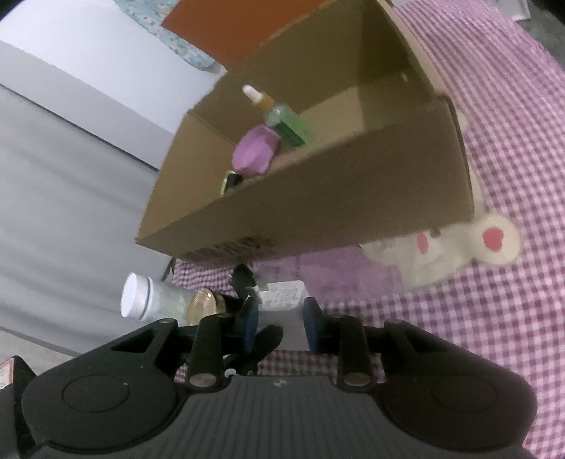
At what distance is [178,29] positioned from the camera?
1.356ft

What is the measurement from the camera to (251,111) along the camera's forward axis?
0.335 m

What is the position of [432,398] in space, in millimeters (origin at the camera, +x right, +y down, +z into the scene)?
(34, 36, 44)

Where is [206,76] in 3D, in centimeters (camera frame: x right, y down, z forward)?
(-39.5, -85.7, 115.7)

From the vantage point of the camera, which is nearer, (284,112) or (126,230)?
(284,112)

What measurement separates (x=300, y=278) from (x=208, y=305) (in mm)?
94

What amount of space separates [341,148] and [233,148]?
0.328 metres

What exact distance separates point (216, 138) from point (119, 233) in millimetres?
930

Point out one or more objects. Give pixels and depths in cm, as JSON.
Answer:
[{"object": "checked cloth", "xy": [494, 317], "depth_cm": 11.5}]

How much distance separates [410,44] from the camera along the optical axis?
0.088m

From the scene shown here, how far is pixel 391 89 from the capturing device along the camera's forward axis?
23.3 cm

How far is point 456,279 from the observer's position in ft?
0.465

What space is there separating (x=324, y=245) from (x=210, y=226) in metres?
0.092

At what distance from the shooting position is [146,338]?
7.6 centimetres

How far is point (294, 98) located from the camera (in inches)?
12.07

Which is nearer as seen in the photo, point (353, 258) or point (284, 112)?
point (353, 258)

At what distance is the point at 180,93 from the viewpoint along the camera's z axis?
39.90 inches

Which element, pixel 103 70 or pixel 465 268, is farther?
pixel 103 70
